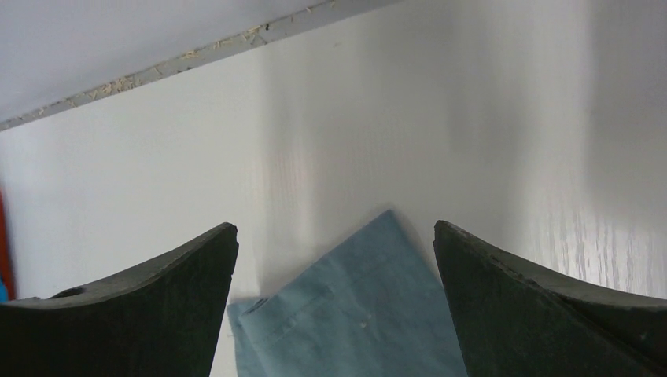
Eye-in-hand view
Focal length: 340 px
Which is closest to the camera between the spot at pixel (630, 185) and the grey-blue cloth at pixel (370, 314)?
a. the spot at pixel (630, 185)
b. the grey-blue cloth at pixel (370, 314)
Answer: a. the spot at pixel (630, 185)
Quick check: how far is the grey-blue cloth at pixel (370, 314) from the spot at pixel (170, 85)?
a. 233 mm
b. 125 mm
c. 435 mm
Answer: a. 233 mm
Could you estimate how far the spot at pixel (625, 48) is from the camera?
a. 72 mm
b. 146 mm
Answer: b. 146 mm
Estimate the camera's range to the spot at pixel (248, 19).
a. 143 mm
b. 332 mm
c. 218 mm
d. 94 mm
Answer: c. 218 mm
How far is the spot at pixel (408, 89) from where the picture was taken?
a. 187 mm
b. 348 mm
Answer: a. 187 mm
